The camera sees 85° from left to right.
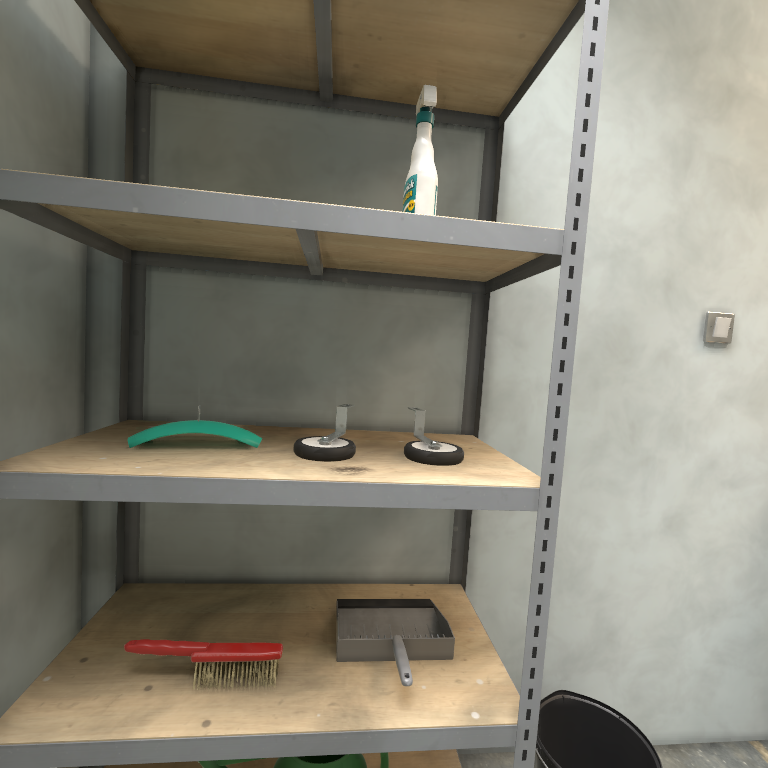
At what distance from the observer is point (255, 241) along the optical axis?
2.763ft

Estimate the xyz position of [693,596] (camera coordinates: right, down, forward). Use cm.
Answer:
(94.2, 64.7, 126.3)

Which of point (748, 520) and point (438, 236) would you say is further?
point (748, 520)

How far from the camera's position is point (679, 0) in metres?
1.115

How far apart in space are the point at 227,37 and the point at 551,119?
0.807 meters

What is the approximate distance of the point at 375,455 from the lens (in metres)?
0.836

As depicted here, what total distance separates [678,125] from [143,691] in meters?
1.814

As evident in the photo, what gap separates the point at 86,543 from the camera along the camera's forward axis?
105.2 cm

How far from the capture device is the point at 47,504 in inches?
35.93

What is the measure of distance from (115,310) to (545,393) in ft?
3.734

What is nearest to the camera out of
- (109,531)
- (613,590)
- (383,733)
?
(383,733)

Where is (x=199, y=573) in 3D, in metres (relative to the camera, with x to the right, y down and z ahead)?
(-0.485, 0.498, 1.090)

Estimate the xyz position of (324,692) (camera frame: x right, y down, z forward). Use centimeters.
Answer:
(-11.0, 56.9, 76.5)

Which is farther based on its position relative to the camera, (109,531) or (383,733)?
(109,531)

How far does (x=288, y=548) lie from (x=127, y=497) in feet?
1.883

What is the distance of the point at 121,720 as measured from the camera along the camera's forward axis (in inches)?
26.84

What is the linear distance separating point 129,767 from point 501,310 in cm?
148.6

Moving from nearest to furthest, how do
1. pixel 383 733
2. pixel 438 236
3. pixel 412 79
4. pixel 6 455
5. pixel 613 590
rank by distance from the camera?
pixel 438 236 → pixel 383 733 → pixel 6 455 → pixel 412 79 → pixel 613 590

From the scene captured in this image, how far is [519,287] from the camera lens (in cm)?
112.7

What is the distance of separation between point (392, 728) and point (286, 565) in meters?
0.506

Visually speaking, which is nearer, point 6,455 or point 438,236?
point 438,236

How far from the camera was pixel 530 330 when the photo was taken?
1140mm

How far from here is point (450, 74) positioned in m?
0.930
